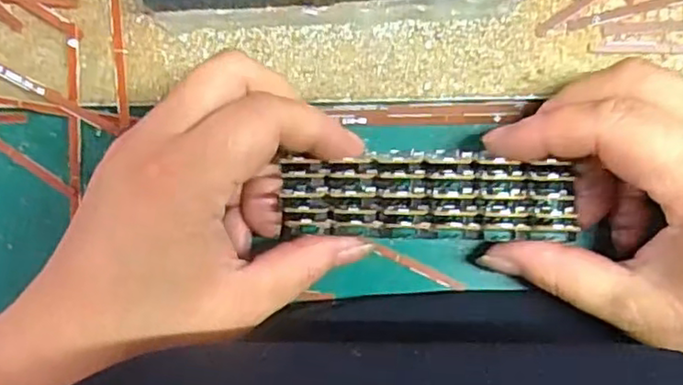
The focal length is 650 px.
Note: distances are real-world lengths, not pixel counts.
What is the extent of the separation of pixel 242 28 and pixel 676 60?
0.537 ft

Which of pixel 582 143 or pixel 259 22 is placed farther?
pixel 259 22

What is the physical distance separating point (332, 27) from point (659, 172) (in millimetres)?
128

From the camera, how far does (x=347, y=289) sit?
0.267m

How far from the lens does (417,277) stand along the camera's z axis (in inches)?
10.50

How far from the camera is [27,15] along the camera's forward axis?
25.9 cm

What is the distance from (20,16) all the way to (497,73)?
185 mm

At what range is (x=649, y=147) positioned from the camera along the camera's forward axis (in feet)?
0.658

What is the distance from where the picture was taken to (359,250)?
250mm

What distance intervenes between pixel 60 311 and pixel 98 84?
3.85 inches

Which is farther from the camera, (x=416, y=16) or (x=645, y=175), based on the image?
(x=416, y=16)

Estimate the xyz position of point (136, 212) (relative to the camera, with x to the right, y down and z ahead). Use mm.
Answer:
(-62, 6, 197)

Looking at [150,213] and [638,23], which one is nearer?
[150,213]

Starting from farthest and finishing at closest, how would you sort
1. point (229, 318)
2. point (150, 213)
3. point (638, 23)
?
point (638, 23) > point (229, 318) > point (150, 213)

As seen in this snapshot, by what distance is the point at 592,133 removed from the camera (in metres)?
0.208

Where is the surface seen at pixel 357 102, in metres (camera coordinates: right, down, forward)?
(0.006, -0.034, 0.257)

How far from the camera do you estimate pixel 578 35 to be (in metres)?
0.252

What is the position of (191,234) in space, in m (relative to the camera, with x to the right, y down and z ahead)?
(-0.047, 0.013, 0.203)

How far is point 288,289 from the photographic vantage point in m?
0.232

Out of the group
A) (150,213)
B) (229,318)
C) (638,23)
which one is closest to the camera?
(150,213)

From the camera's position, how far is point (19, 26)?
0.853 feet

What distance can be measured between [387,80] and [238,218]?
0.257 feet

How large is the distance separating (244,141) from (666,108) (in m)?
0.132
